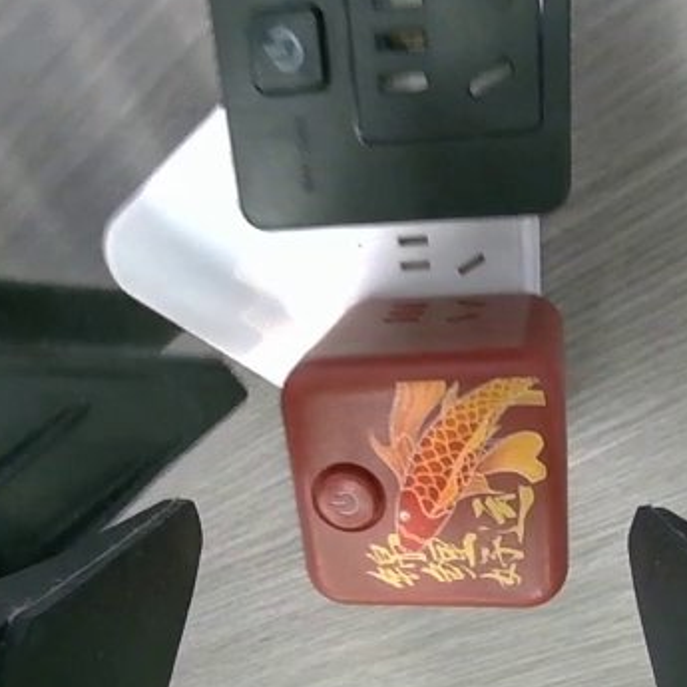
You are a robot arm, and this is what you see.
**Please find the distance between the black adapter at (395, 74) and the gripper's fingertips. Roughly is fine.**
0.08m

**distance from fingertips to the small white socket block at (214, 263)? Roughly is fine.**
0.10m

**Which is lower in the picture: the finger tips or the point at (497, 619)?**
the point at (497, 619)

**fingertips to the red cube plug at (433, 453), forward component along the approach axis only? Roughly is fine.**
0.01m

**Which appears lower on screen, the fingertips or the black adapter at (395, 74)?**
the fingertips

